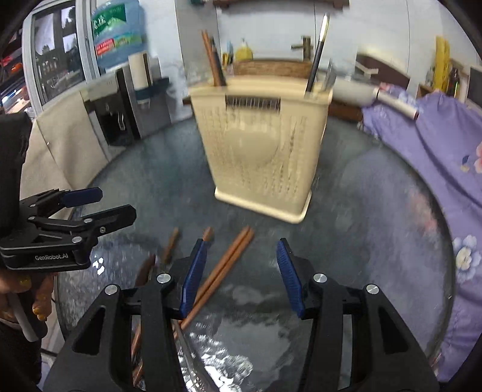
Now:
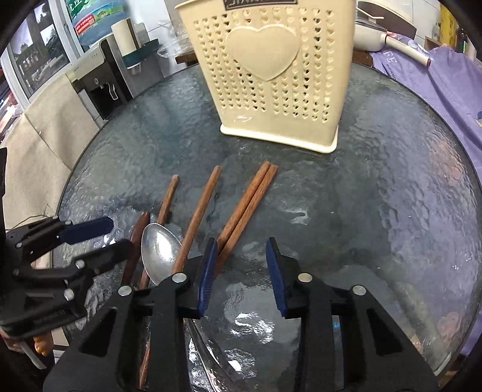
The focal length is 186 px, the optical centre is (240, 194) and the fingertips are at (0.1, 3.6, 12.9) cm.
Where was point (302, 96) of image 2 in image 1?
[278, 180]
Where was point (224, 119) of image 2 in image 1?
[218, 185]
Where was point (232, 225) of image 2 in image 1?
[217, 273]
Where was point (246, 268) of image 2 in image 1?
[226, 304]
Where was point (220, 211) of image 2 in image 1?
[209, 261]
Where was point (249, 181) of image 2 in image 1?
[232, 241]
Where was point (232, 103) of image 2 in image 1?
[224, 175]
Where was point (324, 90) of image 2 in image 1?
[295, 177]
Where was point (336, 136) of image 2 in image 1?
[305, 208]
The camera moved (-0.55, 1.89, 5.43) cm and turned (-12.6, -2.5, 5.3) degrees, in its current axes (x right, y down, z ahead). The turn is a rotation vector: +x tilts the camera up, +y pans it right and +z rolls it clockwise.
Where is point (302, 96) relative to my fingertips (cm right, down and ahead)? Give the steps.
Same point in image 1: (278, 180)
Lens distortion: too large to triangulate
Estimated depth ~ 13.2 cm
Right of the camera ~ 5.1 cm
Down from the camera ~ -8.0 cm
From the fingertips = (right, down, depth) - fingertips = (5.1, -8.0, 13.2) - (0.1, 3.6, 12.9) = (5.0, -11.6, 0.3) cm
Is that point where the fingertips would close? no
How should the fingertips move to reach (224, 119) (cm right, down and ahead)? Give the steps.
Same point in image 1: (218, 185)
Lens distortion: too large to triangulate
Estimated depth ~ 19.5 cm
Right of the camera ~ -1.8 cm
Down from the camera ~ -8.4 cm
From the fingertips = (right, down, depth) - fingertips = (-1.8, -8.4, 19.5) - (0.1, 3.6, 12.9) = (-1.9, -12.0, 6.6) cm
Is that point where the fingertips would close? no
